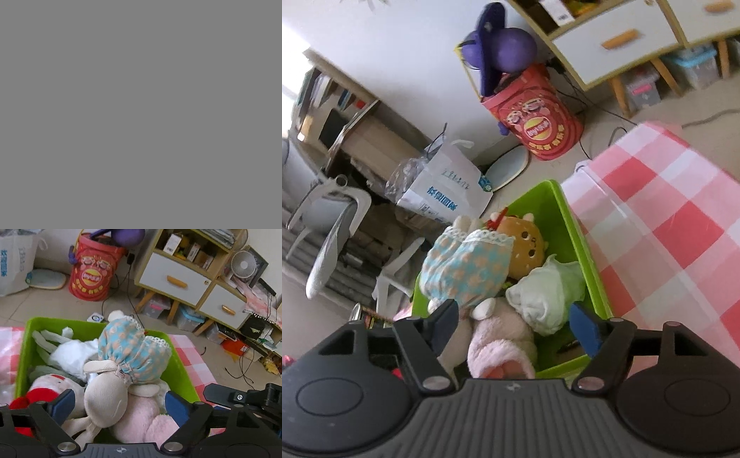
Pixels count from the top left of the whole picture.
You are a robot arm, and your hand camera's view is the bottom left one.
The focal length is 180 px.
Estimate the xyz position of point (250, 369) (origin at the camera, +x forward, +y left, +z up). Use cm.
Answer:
(125.5, -90.0, -19.6)

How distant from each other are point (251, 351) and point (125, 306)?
1045 millimetres

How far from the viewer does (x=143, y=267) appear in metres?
0.827

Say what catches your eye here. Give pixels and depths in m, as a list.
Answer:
- desk [6,339]: 0.246 m
- green bin [177,363]: 0.305 m
- cream rabbit doll [107,396]: 0.169 m

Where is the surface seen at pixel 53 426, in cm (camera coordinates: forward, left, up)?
(6.8, 3.9, -3.8)

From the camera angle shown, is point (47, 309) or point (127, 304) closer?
point (47, 309)

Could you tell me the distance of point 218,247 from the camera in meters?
0.831

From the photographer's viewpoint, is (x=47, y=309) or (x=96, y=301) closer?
(x=47, y=309)

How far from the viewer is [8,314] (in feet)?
2.179

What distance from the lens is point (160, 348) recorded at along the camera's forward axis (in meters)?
0.219

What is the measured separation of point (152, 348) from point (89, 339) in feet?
0.410

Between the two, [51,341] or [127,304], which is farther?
[127,304]

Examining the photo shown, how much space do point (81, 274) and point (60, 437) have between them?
932 mm

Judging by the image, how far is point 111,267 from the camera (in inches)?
34.57

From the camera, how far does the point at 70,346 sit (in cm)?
22.9

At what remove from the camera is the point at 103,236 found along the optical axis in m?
0.843

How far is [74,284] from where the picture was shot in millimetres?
908

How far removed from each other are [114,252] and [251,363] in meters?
1.339
